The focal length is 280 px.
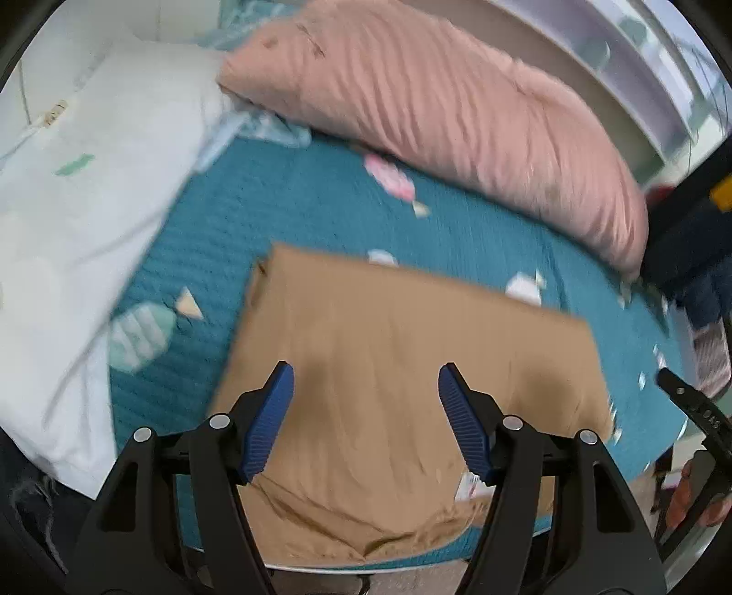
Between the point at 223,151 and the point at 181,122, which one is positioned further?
the point at 223,151

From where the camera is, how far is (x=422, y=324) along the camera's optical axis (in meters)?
0.279

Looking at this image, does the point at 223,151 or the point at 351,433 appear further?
the point at 223,151

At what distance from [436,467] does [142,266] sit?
368 millimetres

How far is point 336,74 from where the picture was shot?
301 mm

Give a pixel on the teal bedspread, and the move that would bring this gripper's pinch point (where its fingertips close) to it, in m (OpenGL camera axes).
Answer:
(284, 206), offset (-0.104, 0.146, -0.203)

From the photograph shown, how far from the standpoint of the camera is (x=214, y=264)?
0.888 ft

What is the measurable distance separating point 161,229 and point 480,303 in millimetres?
396

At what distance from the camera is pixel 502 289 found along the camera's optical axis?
1.252ft

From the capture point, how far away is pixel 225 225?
296 mm

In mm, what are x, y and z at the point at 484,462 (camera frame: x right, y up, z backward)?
(33, -48, -64)

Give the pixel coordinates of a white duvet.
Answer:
[69, 206]

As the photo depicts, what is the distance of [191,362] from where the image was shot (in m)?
0.219

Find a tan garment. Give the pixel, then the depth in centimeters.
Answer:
(403, 366), 24.8 centimeters

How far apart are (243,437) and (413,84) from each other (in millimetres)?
429

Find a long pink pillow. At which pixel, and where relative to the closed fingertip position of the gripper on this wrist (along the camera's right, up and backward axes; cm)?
(458, 115), offset (13.6, 29.9, -20.7)

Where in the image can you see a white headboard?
(618, 69)

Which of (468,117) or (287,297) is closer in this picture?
(287,297)

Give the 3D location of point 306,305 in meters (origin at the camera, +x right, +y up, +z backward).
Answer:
(-0.052, -0.010, -0.244)

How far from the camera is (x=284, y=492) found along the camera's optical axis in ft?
0.556

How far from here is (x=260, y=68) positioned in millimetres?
282

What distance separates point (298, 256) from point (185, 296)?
0.126 metres
